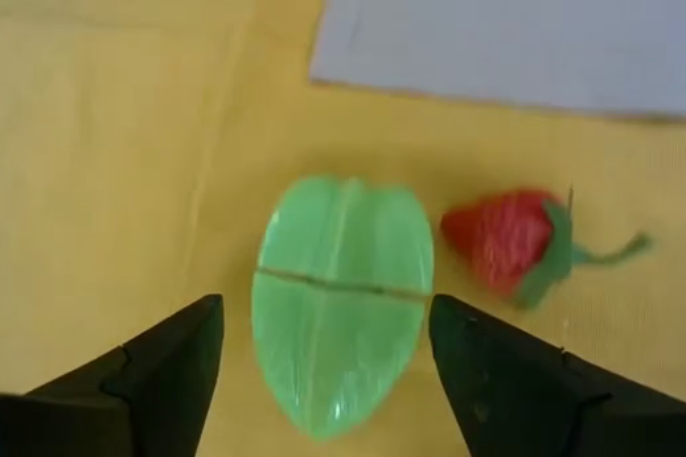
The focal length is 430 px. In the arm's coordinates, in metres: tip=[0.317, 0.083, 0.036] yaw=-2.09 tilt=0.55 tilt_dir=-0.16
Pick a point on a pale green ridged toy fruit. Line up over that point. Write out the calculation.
Pale green ridged toy fruit: at (343, 315)
Where the gripper would land: (331, 316)
Offset right in the picture ≈ 0.003 m
Offset up in the picture ≈ 0.001 m
Picture right, in the arm's axes = (cos(yaw), sin(yaw)) = (cos(-2.09), sin(-2.09)) = (-0.496, -0.868)
Picture up, in the arm's axes = (-sin(yaw), cos(yaw)) = (0.868, -0.496)
Move = offset right × picture right + offset up × picture up = 0.003 × (-0.496, -0.868) + 0.001 × (0.868, -0.496) = (-0.001, -0.003) m
Target = tip + move = (0.317, 0.083) + (-0.001, -0.003) = (0.316, 0.080) m
Length of the move = √((-0.001)² + (-0.003)²) = 0.003 m
Lined up already (within 0.02 m)? 0.003 < 0.02, so yes
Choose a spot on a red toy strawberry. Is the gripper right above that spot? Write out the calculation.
Red toy strawberry: at (508, 245)
Where the gripper would land: (331, 316)
Offset right in the picture ≈ 0.048 m
Offset up in the picture ≈ 0.019 m
Picture right, in the arm's axes = (cos(yaw), sin(yaw)) = (cos(-2.09), sin(-2.09)) = (-0.496, -0.868)
Picture up, in the arm's axes = (-sin(yaw), cos(yaw)) = (0.868, -0.496)
Move = offset right × picture right + offset up × picture up = 0.048 × (-0.496, -0.868) + 0.019 × (0.868, -0.496) = (-0.007, -0.051) m
Target = tip + move = (0.317, 0.083) + (-0.007, -0.051) = (0.310, 0.032) m
Length of the move = √((-0.007)² + (-0.051)²) = 0.051 m
Lined up (within 0.02 m)? 0.051 ≥ 0.02, so no
